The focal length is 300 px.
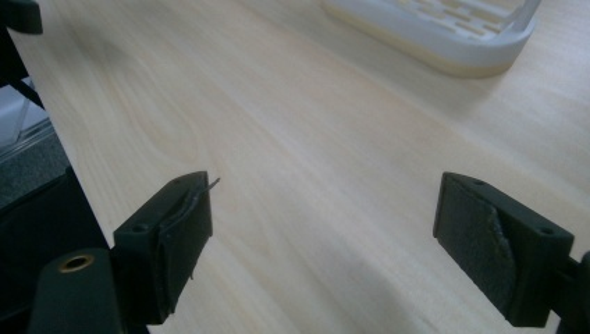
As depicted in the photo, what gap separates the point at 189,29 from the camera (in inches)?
10.47

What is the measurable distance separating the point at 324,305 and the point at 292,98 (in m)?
0.131

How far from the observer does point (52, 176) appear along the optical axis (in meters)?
1.033

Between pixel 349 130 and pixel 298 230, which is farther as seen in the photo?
pixel 349 130

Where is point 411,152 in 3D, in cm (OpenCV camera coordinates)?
(6.7, -0.8, 17.3)

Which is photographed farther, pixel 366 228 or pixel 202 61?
pixel 202 61

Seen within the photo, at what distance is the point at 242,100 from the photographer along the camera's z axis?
0.691ft

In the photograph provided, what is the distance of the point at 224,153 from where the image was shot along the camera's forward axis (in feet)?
0.611

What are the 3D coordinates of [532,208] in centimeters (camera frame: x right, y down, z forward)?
(11.8, 2.1, 14.9)

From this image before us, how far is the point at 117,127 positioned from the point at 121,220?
0.075 m

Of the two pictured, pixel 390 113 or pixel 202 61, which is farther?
pixel 202 61

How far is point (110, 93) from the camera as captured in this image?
0.751 feet

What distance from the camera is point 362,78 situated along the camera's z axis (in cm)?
21.1

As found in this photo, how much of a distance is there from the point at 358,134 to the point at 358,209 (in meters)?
0.050

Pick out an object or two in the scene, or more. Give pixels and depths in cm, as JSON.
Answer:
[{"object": "tray", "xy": [445, 35], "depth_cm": 19.0}]

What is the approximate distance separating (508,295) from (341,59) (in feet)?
0.625

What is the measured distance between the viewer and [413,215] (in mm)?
153

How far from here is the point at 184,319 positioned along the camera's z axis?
0.138 m
